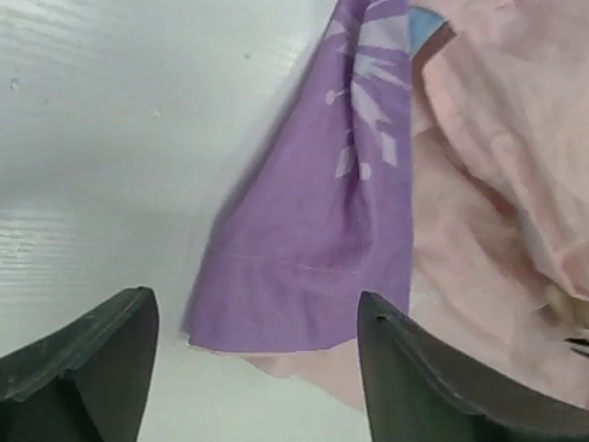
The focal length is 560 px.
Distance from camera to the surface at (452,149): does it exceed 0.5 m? no
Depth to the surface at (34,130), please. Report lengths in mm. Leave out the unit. 196
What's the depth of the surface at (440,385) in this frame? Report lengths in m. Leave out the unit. 0.086
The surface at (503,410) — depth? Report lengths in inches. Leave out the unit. 2.9
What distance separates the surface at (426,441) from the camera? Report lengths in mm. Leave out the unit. 81
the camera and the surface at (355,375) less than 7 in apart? no
